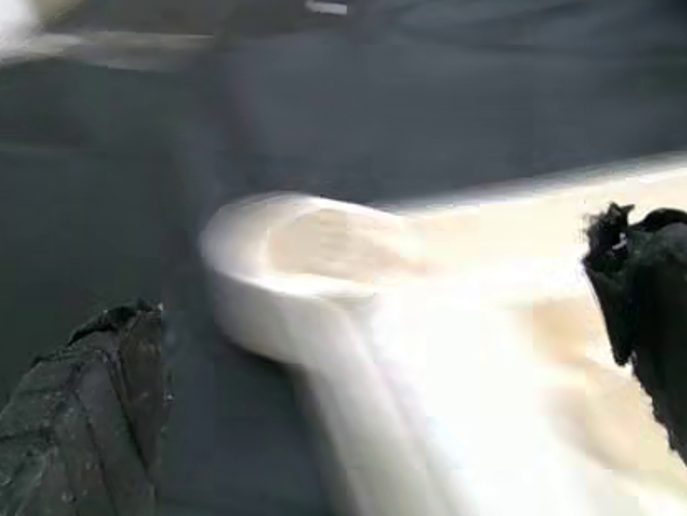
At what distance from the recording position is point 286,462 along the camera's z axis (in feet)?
0.579

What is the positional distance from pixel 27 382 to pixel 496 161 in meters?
0.263

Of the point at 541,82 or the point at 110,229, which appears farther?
the point at 541,82

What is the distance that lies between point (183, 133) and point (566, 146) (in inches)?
7.26

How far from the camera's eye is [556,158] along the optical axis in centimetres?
31.8

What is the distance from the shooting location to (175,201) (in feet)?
0.850

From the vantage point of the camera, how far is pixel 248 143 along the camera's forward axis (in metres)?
0.299

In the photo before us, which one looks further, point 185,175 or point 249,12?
point 249,12

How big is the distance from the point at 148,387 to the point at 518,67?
363mm

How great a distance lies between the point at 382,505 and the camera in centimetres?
16.0

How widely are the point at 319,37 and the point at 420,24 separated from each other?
3.13 inches

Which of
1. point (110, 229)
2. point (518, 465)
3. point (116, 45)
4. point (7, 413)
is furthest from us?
point (116, 45)

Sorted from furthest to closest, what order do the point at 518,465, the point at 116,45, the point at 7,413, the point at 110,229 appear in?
1. the point at 116,45
2. the point at 110,229
3. the point at 518,465
4. the point at 7,413

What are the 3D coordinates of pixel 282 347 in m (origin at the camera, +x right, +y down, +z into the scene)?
(-0.018, 0.026, 0.193)

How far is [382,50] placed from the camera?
40.5 cm

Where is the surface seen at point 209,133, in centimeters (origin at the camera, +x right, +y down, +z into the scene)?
(-6.2, -5.7, 30.3)

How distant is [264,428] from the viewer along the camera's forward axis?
7.24 inches

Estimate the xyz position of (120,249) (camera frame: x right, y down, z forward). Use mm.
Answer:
(-79, -3, 233)

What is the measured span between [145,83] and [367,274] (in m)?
0.198

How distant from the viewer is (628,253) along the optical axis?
0.098 metres

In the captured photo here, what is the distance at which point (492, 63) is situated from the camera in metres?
0.406

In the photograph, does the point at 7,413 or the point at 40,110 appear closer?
the point at 7,413

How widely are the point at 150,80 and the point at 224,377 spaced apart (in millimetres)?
203
